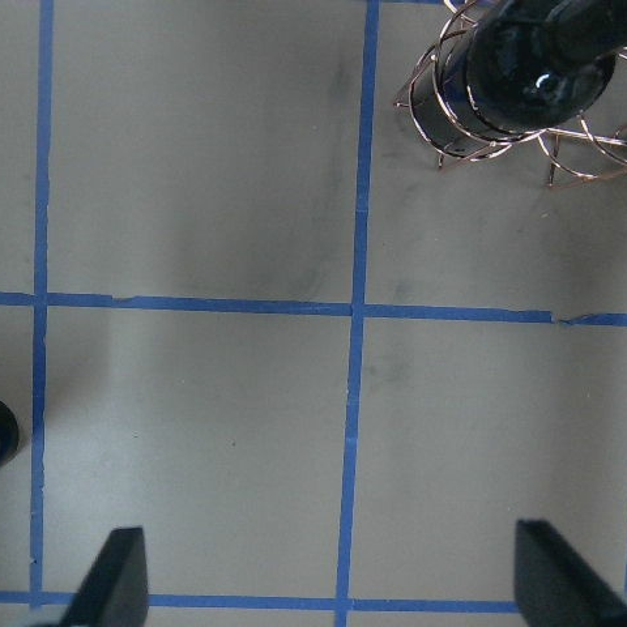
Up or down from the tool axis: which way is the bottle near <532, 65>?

Up.

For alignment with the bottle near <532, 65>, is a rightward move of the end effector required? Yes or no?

Yes.

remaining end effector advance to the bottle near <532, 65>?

142 mm.

